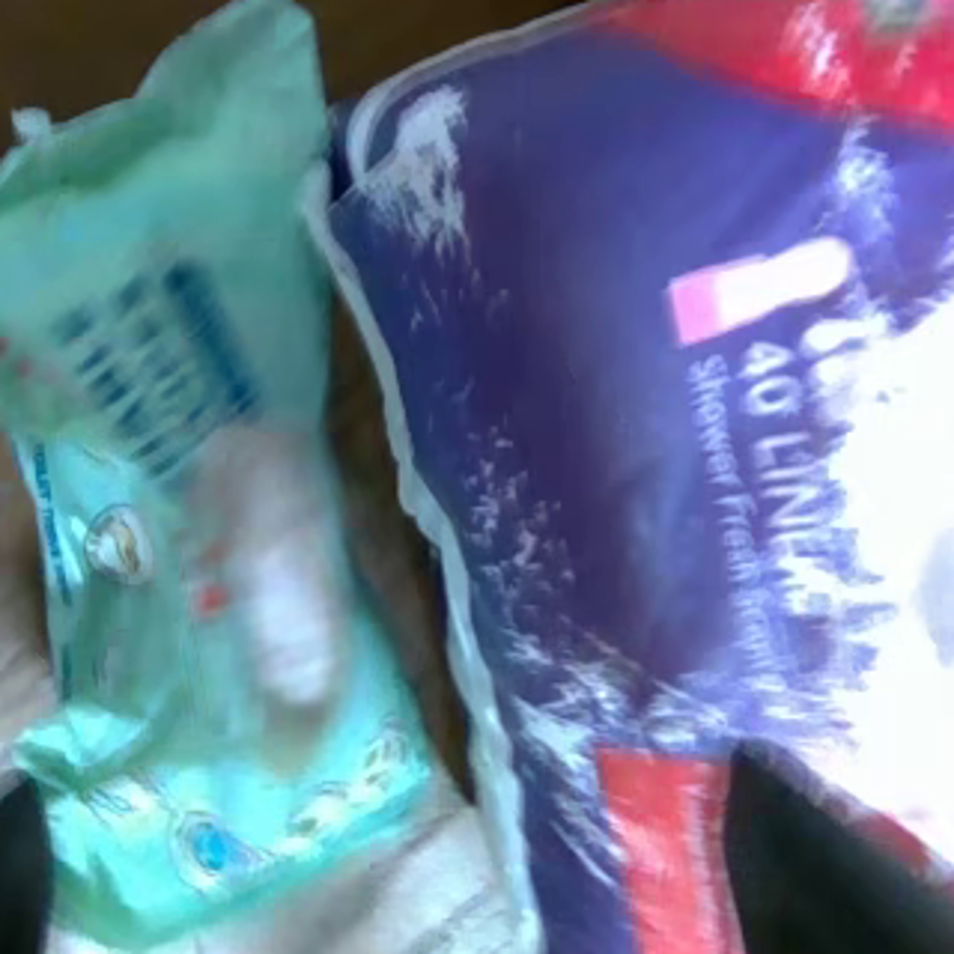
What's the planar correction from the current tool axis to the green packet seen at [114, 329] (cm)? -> 2.7 centimeters to the left; 4.3 centimeters up
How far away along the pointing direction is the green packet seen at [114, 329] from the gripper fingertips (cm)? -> about 3.0 centimeters
